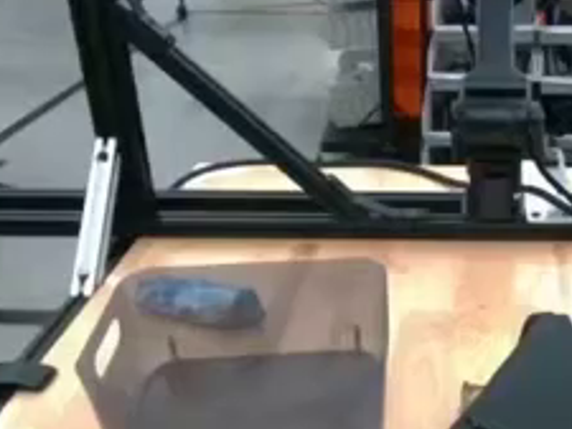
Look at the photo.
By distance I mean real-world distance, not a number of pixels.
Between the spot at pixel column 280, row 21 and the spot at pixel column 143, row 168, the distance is 3.73 meters.
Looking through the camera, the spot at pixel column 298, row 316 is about 0.67 meters away.
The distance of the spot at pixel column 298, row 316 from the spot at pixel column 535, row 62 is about 1.85 meters.
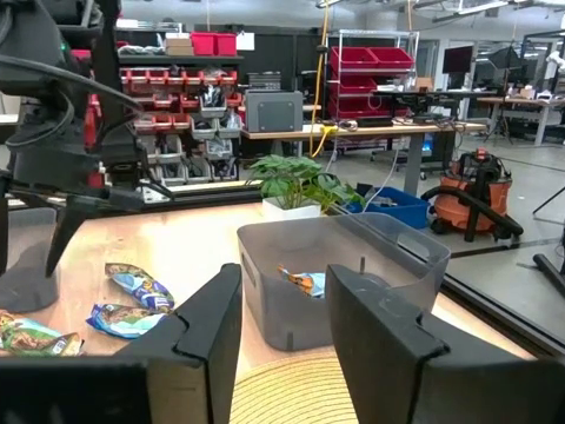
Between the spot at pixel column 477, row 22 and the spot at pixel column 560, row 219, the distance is 3.08 meters.
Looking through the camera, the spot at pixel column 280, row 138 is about 2.36 meters away.
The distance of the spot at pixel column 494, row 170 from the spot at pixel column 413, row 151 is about 0.66 meters.
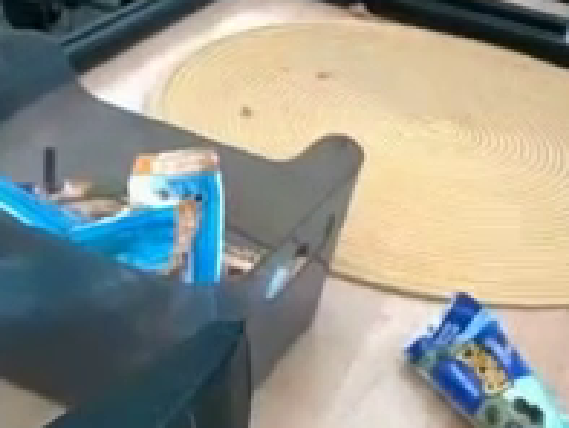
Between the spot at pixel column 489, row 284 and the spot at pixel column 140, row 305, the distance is 0.20 meters.
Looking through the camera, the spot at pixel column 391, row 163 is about 0.56 meters away.
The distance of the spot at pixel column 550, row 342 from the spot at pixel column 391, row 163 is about 0.17 meters.
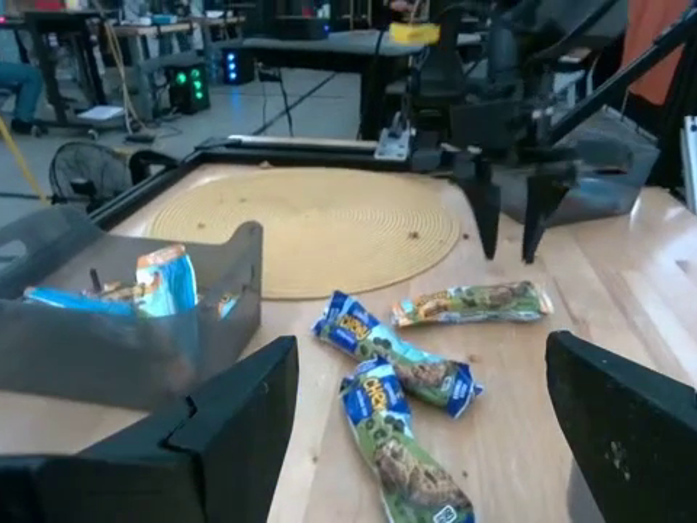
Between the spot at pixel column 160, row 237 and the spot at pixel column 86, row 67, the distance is 4.47 meters.
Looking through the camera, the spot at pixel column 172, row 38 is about 5.00 meters away.
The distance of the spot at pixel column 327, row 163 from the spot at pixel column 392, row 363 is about 0.49 meters.
